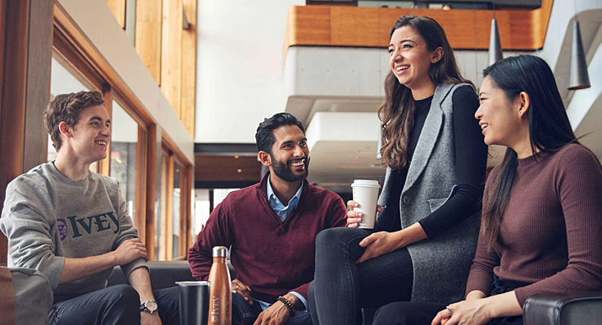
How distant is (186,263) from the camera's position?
8.74ft

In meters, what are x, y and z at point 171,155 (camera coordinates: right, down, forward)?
(-1.93, -0.10, 9.21)

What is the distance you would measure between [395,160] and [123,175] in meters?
4.26

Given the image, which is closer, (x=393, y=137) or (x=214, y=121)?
(x=393, y=137)

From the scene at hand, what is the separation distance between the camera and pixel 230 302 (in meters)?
1.50

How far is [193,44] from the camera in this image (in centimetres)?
1178

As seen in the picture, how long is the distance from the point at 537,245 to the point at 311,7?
8.42 metres

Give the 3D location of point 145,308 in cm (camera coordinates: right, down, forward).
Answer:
(-52, 49, 205)

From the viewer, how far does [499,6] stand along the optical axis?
12253 millimetres

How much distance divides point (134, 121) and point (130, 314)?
449 cm

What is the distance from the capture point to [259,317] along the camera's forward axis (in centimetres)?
205

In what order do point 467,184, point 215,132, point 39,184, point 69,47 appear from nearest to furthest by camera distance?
point 467,184
point 39,184
point 69,47
point 215,132

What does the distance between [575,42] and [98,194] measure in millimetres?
4547

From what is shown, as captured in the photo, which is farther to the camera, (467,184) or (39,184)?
(39,184)

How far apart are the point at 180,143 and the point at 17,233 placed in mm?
7612

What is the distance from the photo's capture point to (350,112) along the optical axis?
1026 cm

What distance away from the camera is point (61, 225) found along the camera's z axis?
2.09m

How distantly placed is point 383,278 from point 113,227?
1088 millimetres

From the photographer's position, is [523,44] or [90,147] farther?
[523,44]

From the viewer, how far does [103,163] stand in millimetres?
4781

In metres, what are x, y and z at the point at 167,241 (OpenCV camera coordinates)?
(-1.93, 1.14, 8.90)

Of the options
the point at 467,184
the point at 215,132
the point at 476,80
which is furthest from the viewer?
the point at 215,132

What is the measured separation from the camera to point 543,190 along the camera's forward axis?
138 centimetres
